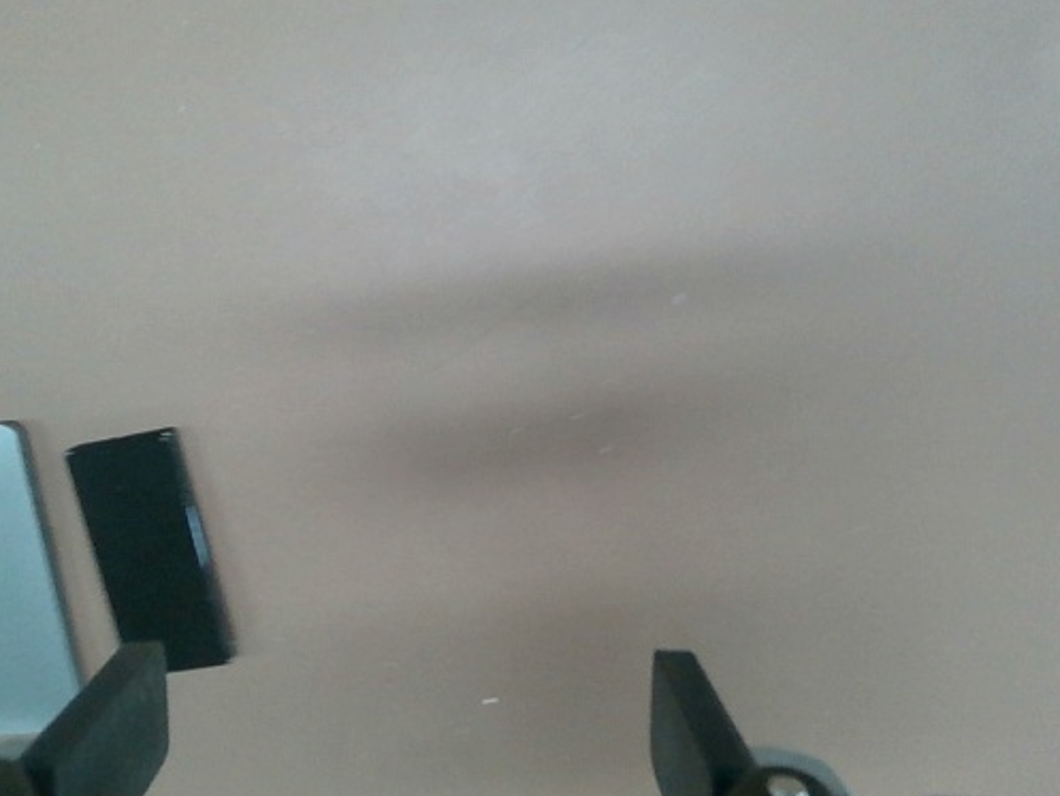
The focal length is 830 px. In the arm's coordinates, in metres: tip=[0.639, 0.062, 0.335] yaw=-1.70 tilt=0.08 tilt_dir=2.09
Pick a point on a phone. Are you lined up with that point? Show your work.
Phone: at (137, 502)
Going straight down, the gripper lands at: (483, 376)
Error right in the picture ≈ -0.219 m
Error up in the picture ≈ -0.079 m
Picture right, in the arm's axes = (cos(yaw), sin(yaw)) = (cos(-1.70), sin(-1.70)) = (-0.129, -0.992)
Picture up, in the arm's axes = (-sin(yaw), cos(yaw)) = (0.992, -0.129)
Move = error right × picture right + error up × picture up = -0.219 × (-0.129, -0.992) + (-0.079) × (0.992, -0.129) = (-0.050, 0.227) m
New position = tip + move = (0.639, 0.062) + (-0.050, 0.227) = (0.589, 0.289) m
Distance to move = √((-0.050)² + 0.227²) = 0.232 m
Lined up (within 0.02 m)? 0.232 ≥ 0.02, so no
